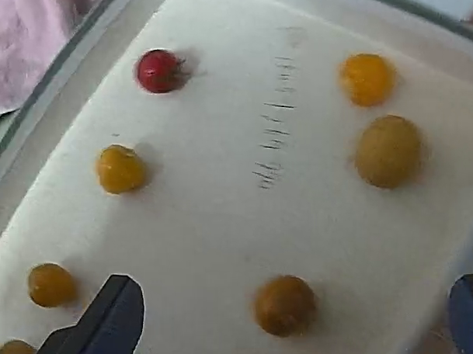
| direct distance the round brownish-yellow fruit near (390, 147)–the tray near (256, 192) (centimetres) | 6.1 |
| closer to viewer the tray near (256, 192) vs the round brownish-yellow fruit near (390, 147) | round brownish-yellow fruit |
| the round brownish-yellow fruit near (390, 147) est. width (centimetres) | 2.4 |
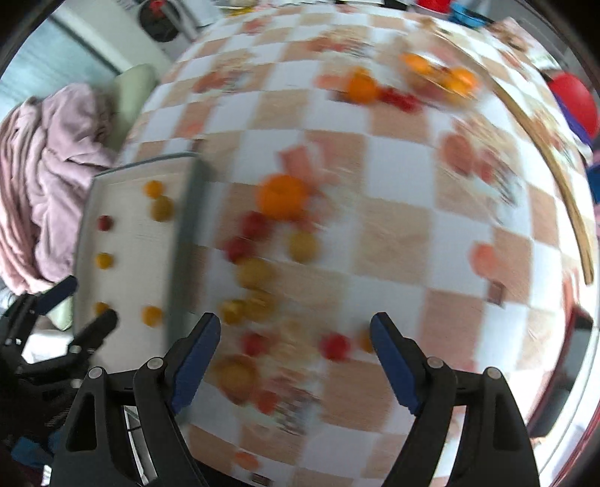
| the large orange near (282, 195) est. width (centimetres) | 3.9 |
